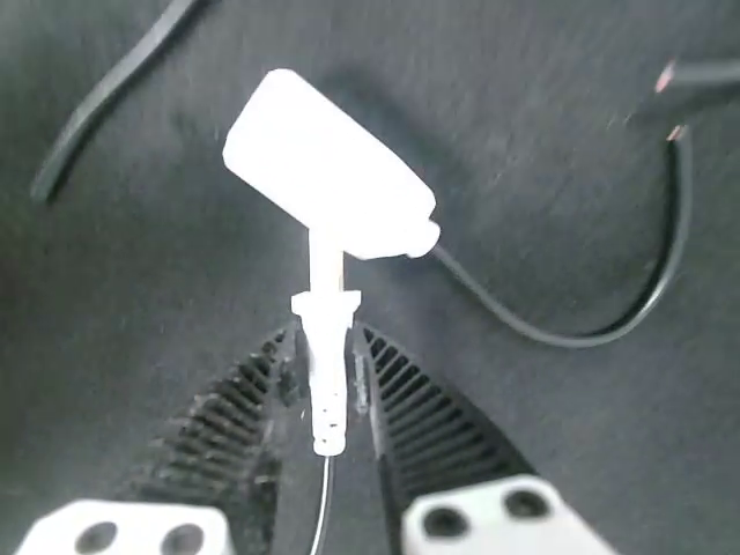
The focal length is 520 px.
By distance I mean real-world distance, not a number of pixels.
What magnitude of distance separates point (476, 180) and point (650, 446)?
0.12 m

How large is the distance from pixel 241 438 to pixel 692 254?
13.6cm

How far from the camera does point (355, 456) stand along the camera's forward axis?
0.19 m

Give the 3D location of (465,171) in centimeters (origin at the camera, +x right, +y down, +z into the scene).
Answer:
(2.8, -2.7, 14.5)

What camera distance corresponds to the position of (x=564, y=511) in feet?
0.24

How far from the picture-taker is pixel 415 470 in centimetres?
8.7

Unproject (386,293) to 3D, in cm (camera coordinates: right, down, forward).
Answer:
(0.7, 0.7, 16.0)

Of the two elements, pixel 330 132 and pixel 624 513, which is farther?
pixel 624 513

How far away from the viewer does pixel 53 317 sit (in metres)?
0.17

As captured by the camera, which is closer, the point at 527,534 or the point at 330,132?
the point at 527,534

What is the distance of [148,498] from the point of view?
0.08m

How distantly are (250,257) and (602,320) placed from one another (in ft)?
0.36

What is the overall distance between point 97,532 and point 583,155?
136 mm

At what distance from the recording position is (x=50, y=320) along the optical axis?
0.17 meters

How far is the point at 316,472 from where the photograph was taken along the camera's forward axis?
18.9cm

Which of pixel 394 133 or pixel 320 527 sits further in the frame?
pixel 320 527

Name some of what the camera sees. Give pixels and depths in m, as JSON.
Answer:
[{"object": "white block socket", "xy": [330, 172], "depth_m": 0.112}, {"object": "small white two-prong plug", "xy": [327, 382], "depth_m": 0.127}]

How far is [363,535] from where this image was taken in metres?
0.20
